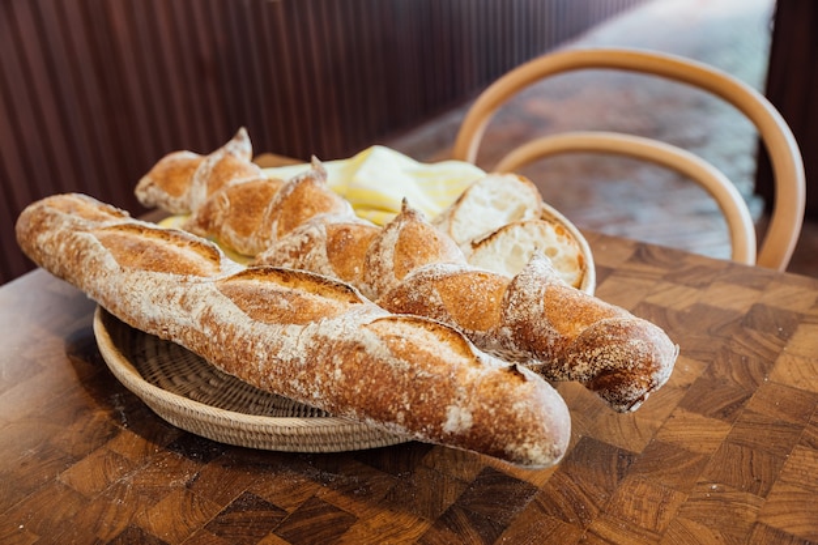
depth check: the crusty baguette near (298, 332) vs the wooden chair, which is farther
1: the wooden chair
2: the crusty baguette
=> 1
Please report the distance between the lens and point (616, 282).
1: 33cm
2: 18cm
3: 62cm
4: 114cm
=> 4
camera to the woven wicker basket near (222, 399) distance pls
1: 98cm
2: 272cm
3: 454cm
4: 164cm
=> 1
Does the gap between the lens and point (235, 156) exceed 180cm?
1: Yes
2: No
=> 2
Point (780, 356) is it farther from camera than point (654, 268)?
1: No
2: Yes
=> 1
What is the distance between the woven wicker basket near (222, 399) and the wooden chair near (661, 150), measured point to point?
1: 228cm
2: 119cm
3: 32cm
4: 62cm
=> 4
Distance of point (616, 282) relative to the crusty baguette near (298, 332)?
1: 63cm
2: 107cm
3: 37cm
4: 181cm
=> 3
